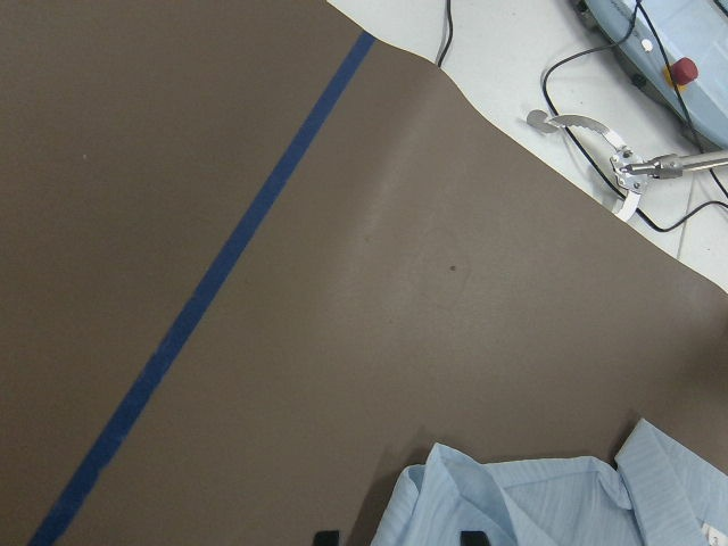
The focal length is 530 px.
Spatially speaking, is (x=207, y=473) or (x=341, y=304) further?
(x=341, y=304)

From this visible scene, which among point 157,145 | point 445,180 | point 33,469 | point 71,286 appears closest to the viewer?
point 33,469

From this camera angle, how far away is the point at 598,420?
0.346 m

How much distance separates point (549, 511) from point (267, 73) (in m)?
0.309

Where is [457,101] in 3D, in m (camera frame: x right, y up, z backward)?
(0.065, 0.121, -0.367)

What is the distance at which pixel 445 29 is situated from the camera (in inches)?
20.79

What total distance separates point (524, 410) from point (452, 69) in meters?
0.342

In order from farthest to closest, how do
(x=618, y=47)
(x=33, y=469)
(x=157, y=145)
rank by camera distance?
(x=618, y=47), (x=157, y=145), (x=33, y=469)

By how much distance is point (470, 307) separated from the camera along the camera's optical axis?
328mm

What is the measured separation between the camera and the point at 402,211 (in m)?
0.326

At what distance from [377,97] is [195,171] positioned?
0.424 ft

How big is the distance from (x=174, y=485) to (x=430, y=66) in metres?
0.300

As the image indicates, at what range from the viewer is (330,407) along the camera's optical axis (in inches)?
10.87

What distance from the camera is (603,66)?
2.000 ft

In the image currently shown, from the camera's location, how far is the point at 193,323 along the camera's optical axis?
0.851ft

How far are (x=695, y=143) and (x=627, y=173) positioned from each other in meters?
0.169

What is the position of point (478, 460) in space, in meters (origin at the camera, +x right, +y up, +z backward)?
(0.065, -0.106, -0.303)

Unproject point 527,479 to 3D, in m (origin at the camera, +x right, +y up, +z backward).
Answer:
(0.096, -0.120, -0.313)

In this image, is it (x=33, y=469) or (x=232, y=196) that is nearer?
(x=33, y=469)

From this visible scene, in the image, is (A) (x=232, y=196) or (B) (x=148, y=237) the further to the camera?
(A) (x=232, y=196)

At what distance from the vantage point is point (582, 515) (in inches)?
12.69

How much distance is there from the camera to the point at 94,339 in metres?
0.240

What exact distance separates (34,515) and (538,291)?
30.0 cm
